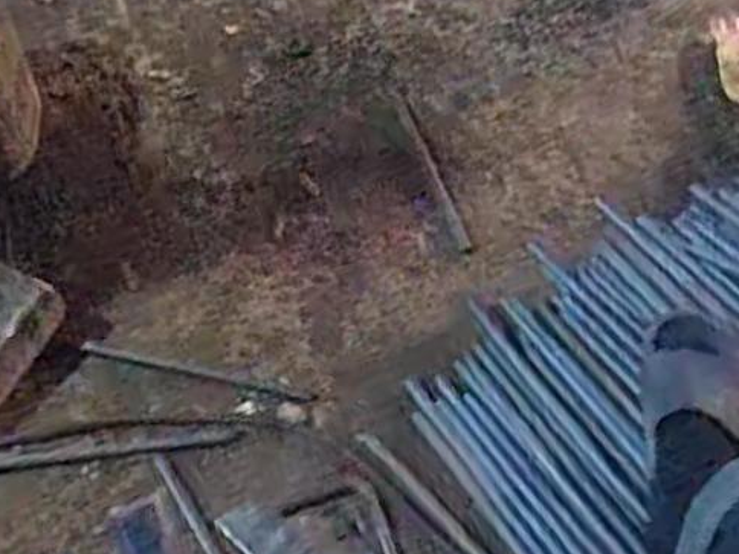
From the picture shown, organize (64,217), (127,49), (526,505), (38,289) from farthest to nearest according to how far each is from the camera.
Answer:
(127,49) > (64,217) > (38,289) > (526,505)

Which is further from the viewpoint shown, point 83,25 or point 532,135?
point 83,25

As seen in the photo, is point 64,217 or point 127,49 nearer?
point 64,217

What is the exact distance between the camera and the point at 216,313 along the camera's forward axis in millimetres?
1190

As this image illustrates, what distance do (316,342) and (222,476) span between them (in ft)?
0.68

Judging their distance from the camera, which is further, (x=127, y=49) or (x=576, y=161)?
(x=127, y=49)

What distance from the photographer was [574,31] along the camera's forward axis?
1.48m

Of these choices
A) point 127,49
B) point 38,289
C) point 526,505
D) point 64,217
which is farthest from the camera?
point 127,49

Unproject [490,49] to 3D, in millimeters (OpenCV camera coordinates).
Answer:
(190, -356, 1486)

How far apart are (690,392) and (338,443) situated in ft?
1.25

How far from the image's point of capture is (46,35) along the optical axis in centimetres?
158.7

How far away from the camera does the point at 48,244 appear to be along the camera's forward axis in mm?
1278

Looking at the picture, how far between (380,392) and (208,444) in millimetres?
204

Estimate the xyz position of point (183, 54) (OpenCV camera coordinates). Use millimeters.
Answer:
(-294, -354, 1514)

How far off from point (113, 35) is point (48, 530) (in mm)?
836

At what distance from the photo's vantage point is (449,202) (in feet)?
4.22

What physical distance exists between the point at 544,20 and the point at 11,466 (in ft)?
3.31

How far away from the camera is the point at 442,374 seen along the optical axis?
1105 mm

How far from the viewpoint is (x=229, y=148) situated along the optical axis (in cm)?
138.5

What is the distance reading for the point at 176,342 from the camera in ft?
3.85

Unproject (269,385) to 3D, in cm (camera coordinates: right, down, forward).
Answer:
(-11.7, 12.6, 111.9)

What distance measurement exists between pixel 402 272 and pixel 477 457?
0.28m

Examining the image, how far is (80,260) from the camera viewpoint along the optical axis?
126.0 cm
